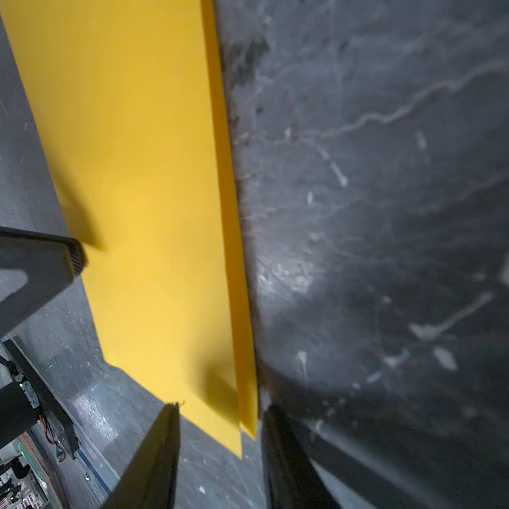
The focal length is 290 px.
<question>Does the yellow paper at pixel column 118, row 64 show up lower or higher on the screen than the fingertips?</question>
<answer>higher</answer>
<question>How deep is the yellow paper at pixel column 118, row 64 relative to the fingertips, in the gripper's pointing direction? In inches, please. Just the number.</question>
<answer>1.3</answer>
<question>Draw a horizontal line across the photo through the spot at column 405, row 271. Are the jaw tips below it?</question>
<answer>yes</answer>
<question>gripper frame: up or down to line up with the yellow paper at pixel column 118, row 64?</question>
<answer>up</answer>
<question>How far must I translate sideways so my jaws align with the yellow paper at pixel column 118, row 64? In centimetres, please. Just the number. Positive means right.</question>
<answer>-2.7</answer>
